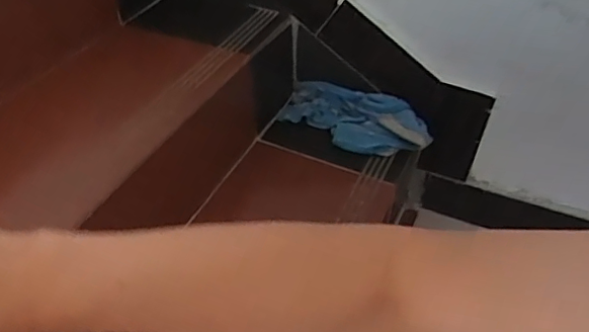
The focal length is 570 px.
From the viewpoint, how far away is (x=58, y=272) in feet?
0.993

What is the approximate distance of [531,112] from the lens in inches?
41.23

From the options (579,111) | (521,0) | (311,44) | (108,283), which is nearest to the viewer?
(108,283)

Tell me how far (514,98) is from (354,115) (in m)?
0.297

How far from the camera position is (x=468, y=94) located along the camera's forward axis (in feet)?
3.494

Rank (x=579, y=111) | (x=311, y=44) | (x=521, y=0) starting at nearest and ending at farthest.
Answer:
(x=521, y=0), (x=579, y=111), (x=311, y=44)

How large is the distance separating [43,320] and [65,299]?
0.048 ft

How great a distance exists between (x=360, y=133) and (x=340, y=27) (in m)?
0.206

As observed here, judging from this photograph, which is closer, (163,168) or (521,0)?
(521,0)

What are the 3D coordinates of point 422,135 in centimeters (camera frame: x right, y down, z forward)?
(24.4, -5.9, 108.8)

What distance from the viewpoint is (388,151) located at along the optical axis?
42.99 inches

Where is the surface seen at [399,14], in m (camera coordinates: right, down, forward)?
(0.191, -0.275, 1.039)

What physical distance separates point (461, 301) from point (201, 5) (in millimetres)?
1022

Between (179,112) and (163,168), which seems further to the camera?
(163,168)

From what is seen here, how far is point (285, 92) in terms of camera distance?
3.773ft

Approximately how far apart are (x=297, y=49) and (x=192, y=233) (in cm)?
83.6

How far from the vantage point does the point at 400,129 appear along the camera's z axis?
42.77 inches

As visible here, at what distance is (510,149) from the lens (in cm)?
110.4

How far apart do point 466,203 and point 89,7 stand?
838 mm

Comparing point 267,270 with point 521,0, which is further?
point 521,0

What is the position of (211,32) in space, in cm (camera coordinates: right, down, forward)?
(-18.3, -29.1, 125.0)

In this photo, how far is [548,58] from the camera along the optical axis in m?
0.987

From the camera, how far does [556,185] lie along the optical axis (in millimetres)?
1116
